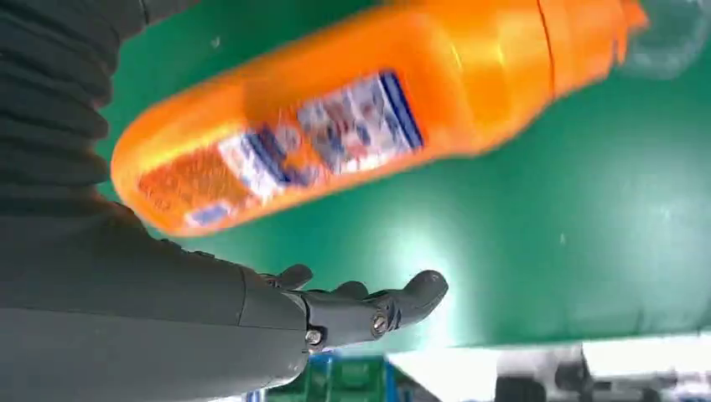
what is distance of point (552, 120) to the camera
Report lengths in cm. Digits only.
23.5
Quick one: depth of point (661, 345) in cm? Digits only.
54.7
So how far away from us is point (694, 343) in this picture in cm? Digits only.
52.6
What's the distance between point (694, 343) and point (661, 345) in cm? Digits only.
3.8
